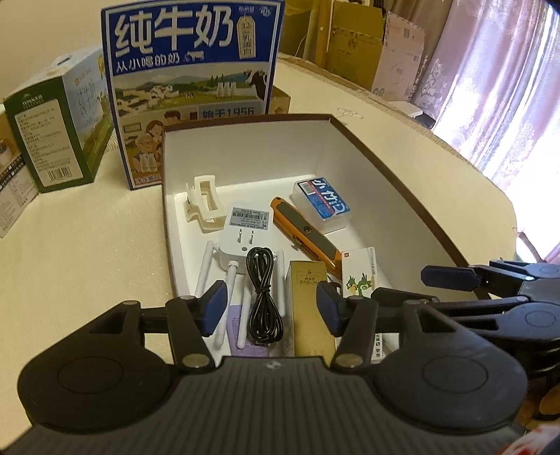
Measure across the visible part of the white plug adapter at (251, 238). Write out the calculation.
Real span ≈ 5.8 cm
Edge pixels: (220, 233), (270, 242)
Apparent span = √((270 - 220)² + (242 - 233)²) = 51 px
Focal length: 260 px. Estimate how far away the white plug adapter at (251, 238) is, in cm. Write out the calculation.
Distance = focal length · real span / apparent span = 260 · 5.8 / 51 = 29.6 cm
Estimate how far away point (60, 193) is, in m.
0.35
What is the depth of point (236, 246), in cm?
28.2
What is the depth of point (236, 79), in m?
0.31
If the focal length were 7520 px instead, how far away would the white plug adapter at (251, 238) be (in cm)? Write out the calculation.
Distance = focal length · real span / apparent span = 7520 · 5.8 / 51 = 855.2 cm
